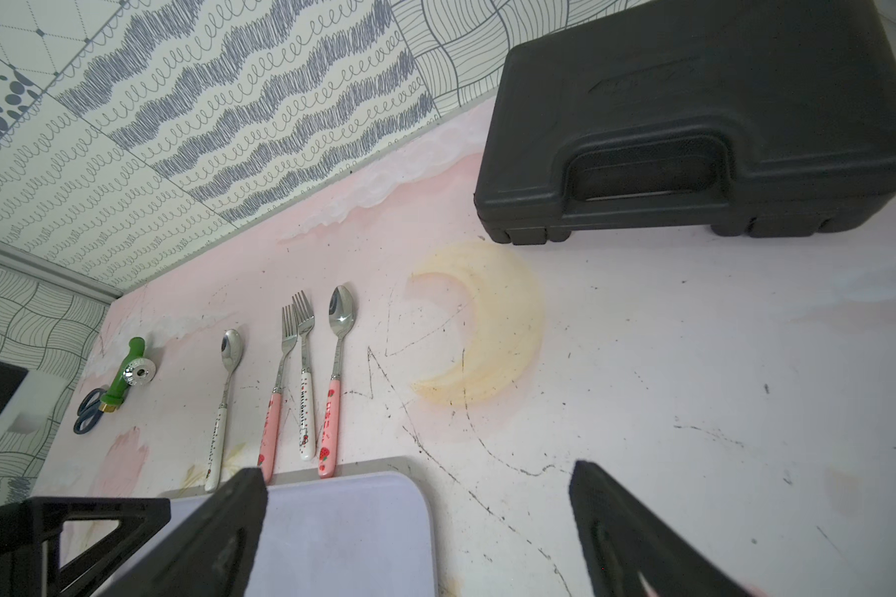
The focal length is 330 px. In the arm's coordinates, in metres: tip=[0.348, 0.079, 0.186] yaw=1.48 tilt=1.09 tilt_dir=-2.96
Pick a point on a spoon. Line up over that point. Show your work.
Spoon: pixel (343, 303)
Spot straight below the gripper: (531, 506)
Gap right in the image: about -0.167 m
Gap up in the image: about 0.181 m
Image right, in the arm's axes = (cos(yaw), sin(yaw)) = (cos(1.48), sin(1.48)) = (0.091, 0.996)
Image up, in the arm's axes = (-sin(yaw), cos(yaw)) = (-0.996, 0.091)
Move = gap right * image right + gap up * image up = -0.167 * (0.091, 0.996) + 0.181 * (-0.996, 0.091) = (-0.195, -0.150) m
Goal = tip + move = (0.348, 0.079) + (-0.195, -0.150) = (0.153, -0.071) m
Distance to move = sqrt((-0.195)^2 + (-0.150)^2) = 0.246 m
Lined up already (within 0.02 m)? 0.246 >= 0.02, so no
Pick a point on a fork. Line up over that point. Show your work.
Fork: pixel (300, 303)
Spot straight below the gripper: (531, 506)
Gap right in the image: about -0.247 m
Gap up in the image: about 0.207 m
Image right, in the arm's axes = (cos(yaw), sin(yaw)) = (cos(1.48), sin(1.48)) = (0.091, 0.996)
Image up, in the arm's axes = (-sin(yaw), cos(yaw)) = (-0.996, 0.091)
Move = gap right * image right + gap up * image up = -0.247 * (0.091, 0.996) + 0.207 * (-0.996, 0.091) = (-0.229, -0.227) m
Goal = tip + move = (0.348, 0.079) + (-0.229, -0.227) = (0.119, -0.148) m
Distance to move = sqrt((-0.229)^2 + (-0.227)^2) = 0.322 m
Lined up already (within 0.02 m)? 0.322 >= 0.02, so no
